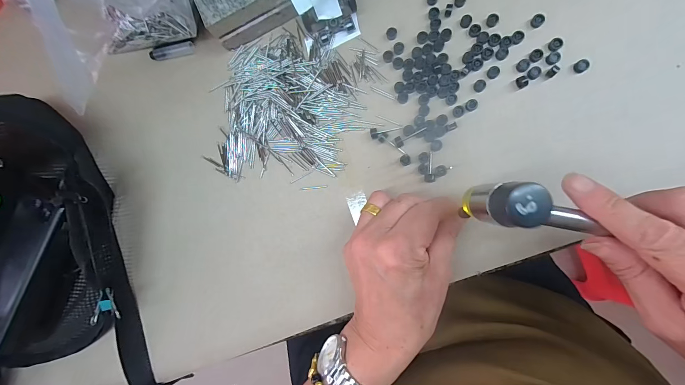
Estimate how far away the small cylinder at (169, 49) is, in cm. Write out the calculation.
Opposite edges: (149, 55), (194, 46)
Physical size ≈ 4.6 cm
Apparent size = √((194 − 149)² + (55 − 46)²) = 46 px
Focal length ≈ 300 px
Distance = focal length × physical size ÷ apparent size = 300 × 4.6 ÷ 46 = 30.0 cm
